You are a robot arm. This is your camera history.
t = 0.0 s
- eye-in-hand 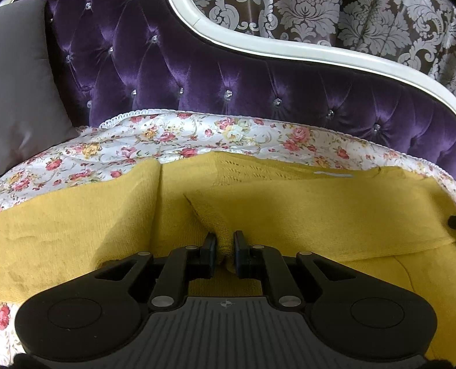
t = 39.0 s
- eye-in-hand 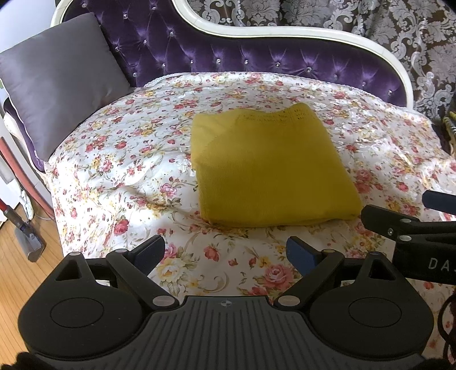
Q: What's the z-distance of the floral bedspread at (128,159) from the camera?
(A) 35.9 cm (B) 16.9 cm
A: A
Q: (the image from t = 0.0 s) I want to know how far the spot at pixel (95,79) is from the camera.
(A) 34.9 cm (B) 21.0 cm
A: A
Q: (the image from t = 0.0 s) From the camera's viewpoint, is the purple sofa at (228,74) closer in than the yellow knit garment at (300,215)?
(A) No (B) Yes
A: A
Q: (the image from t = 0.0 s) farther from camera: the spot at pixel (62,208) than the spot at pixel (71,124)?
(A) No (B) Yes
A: A
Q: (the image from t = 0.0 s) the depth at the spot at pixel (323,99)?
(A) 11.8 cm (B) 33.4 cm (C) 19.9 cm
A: B
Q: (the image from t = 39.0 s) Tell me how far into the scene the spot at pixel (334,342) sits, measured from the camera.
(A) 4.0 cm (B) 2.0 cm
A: A
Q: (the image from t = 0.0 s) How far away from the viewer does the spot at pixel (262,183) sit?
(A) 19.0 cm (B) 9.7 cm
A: A
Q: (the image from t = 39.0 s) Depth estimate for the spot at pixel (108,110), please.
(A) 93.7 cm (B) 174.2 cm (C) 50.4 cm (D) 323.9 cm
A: C
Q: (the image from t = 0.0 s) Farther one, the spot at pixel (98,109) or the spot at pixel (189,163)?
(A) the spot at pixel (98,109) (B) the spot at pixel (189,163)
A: A
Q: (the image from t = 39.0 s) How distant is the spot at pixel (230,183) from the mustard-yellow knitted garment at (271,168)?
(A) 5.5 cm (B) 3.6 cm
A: A
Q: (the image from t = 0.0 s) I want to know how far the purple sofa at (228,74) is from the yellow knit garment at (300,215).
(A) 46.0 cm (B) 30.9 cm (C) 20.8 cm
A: B
